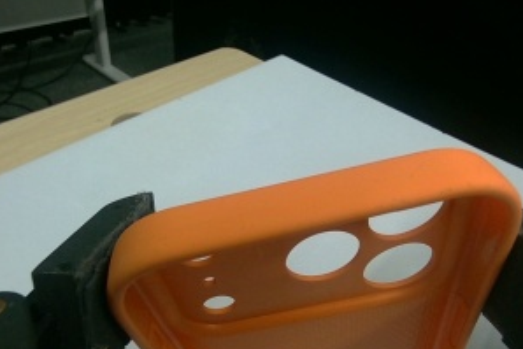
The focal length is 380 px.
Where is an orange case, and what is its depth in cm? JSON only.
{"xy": [330, 335], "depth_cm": 9.7}
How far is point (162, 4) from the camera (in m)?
2.235
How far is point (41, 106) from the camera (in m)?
1.480
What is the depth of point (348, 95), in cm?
48.6
